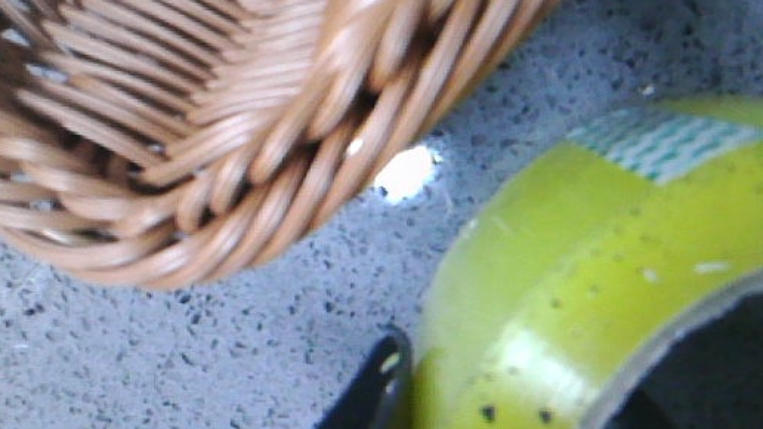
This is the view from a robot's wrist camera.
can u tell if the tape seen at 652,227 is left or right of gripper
right
